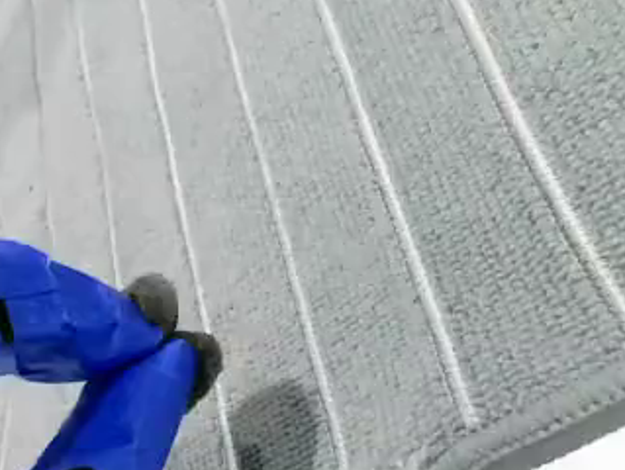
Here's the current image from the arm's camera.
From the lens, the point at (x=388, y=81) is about 16.1 centimeters away.
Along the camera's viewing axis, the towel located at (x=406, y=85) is 15.8 centimeters out.
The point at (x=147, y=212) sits 20.3 centimeters from the camera.
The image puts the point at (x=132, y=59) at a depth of 23.3 centimeters.
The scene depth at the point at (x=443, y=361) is 13.3 centimeters.
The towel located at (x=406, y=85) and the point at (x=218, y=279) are 5.3 centimeters apart.
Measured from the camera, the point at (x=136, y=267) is 19.9 centimeters away.
